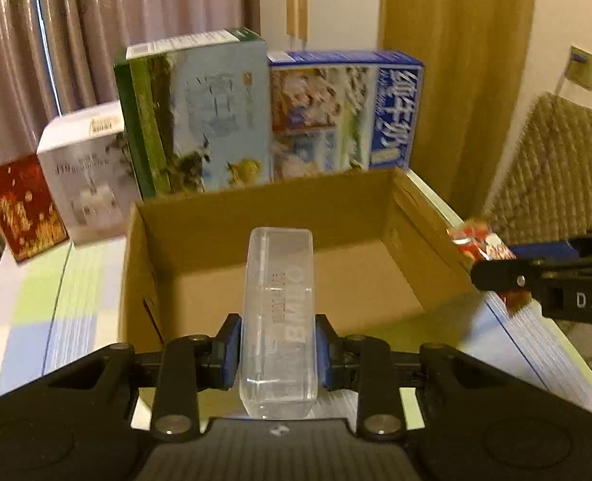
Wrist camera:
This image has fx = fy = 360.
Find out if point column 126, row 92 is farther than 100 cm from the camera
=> no
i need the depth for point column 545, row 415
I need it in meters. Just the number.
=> 0.053
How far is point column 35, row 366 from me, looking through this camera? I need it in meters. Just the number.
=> 0.342
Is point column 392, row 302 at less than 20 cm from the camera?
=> no
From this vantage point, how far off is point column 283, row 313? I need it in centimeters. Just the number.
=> 13.8
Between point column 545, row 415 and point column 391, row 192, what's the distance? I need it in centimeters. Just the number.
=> 43.6
